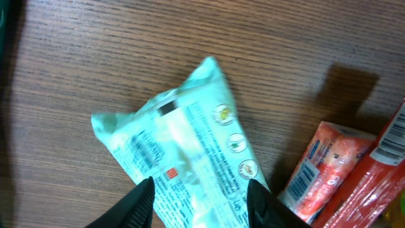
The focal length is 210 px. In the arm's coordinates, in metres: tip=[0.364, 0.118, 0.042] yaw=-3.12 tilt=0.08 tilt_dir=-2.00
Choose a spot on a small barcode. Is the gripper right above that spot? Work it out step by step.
Small barcode: at (142, 152)
Going straight down, the gripper lands at: (198, 152)
Error right in the picture ≈ -0.034 m
Error up in the picture ≈ 0.000 m
Picture right, in the arm's axes = (cos(yaw), sin(yaw)) = (cos(-3.12), sin(-3.12)) = (-1.000, -0.022)
Picture up, in the arm's axes = (-sin(yaw), cos(yaw)) = (0.022, -1.000)
Move = error right * picture right + error up * picture up = -0.034 * (-1.000, -0.022) + 0.000 * (0.022, -1.000) = (0.034, 0.001) m
Goal = tip + move = (0.364, 0.118) + (0.034, 0.001) = (0.398, 0.119) m
Length of the move = sqrt(0.034^2 + 0.001^2) = 0.034 m
Lined up (within 0.02 m)? 0.034 >= 0.02, so no
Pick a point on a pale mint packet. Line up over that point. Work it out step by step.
Pale mint packet: at (189, 147)
Going straight down, the gripper lands at: (198, 152)
Error right in the picture ≈ -0.006 m
Error up in the picture ≈ 0.003 m
Picture right, in the arm's axes = (cos(yaw), sin(yaw)) = (cos(-3.12), sin(-3.12)) = (-1.000, -0.022)
Picture up, in the arm's axes = (-sin(yaw), cos(yaw)) = (0.022, -1.000)
Move = error right * picture right + error up * picture up = -0.006 * (-1.000, -0.022) + 0.003 * (0.022, -1.000) = (0.006, -0.003) m
Goal = tip + move = (0.364, 0.118) + (0.006, -0.003) = (0.370, 0.115) m
Length of the move = sqrt(0.006^2 + (-0.003)^2) = 0.007 m
Lined up before moving (within 0.02 m)? 0.007 < 0.02, so yes
